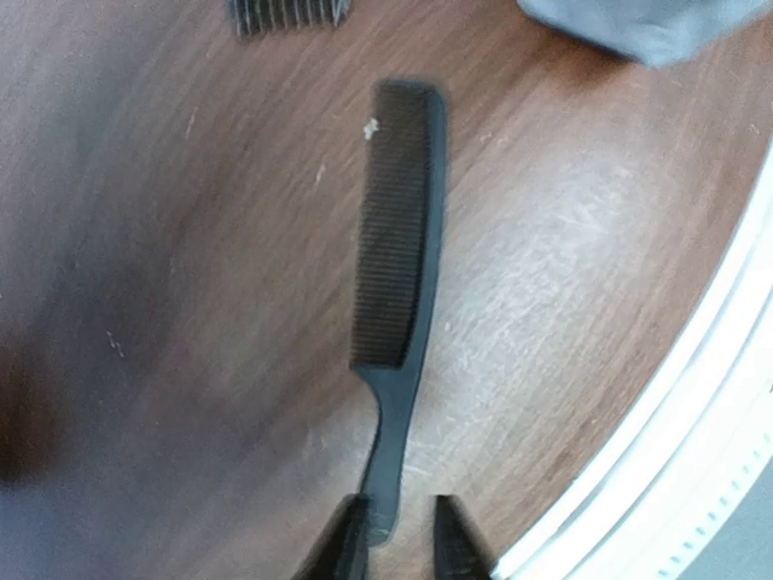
If fog creeps into the image from the bottom edge, which of the grey pouch or the black comb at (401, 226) is swallowed first?
(A) the black comb
(B) the grey pouch
(A)

Is the grey pouch lost if only the right half of the frame is kept?
(A) yes
(B) no
(B)

Sliding the black comb straight sideways in the image until it meets the grey pouch, which direction would it travel: left or right?
(A) right
(B) left
(A)

